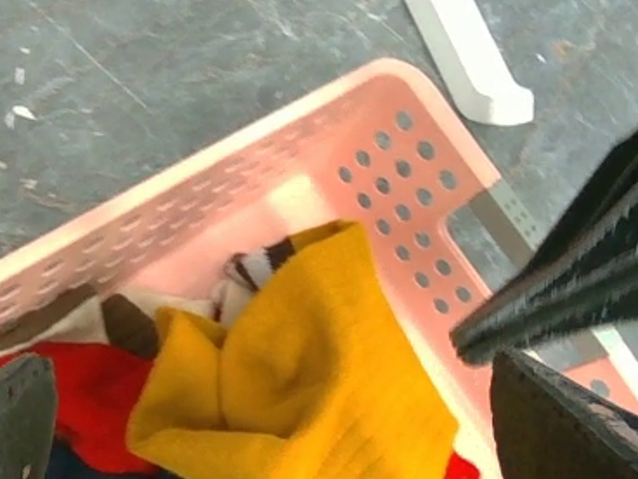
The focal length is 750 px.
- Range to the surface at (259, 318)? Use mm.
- Estimated at 226 mm.
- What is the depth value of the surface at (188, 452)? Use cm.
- Depth: 20.8 cm.
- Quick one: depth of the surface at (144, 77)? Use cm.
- I'd say 34.5 cm.
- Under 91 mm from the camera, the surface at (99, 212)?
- No
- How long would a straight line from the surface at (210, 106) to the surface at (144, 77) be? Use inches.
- Somewhere around 1.3 in.
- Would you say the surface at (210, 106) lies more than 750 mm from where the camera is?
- No
